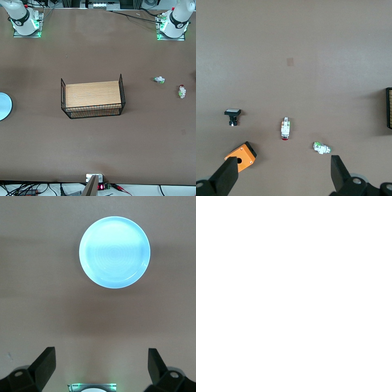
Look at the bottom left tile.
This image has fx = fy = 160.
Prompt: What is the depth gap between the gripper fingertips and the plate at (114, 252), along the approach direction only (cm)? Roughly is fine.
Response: 28 centimeters

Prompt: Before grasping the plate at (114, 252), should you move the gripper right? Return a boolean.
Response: True

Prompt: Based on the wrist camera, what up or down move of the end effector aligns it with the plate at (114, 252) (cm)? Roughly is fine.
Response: Up: 14 centimeters

